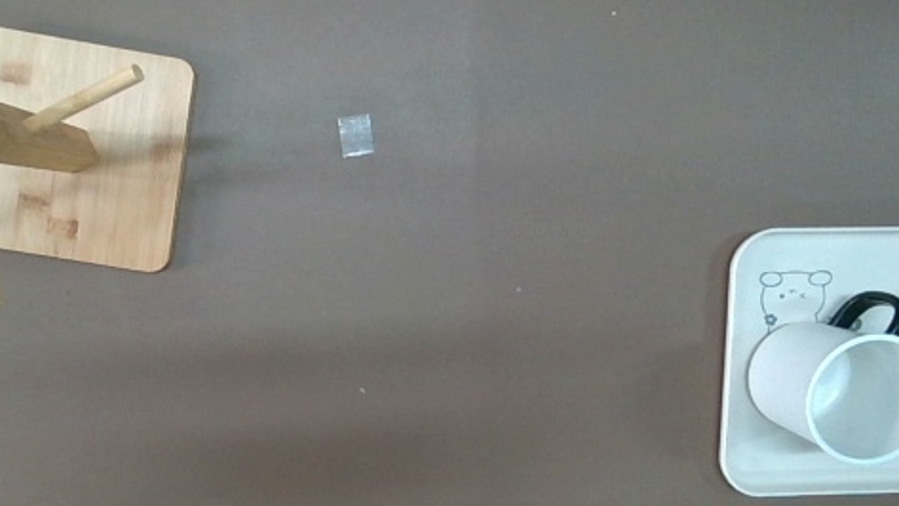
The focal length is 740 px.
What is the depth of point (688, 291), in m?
0.584
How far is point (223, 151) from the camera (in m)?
0.554
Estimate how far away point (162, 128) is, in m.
0.545
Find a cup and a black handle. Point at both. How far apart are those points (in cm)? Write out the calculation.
Cup: at (854, 392), depth: about 59.2 cm
Black handle: at (865, 301), depth: about 57.5 cm
Gap in the image plane: about 7.4 cm
Depth gap = 59.2 - 57.5 = 1.7 cm
Distance = sqrt(gap in the image plane^2 + depth gap^2) = sqrt(7.4^2 + 1.7^2) = 7.6 cm
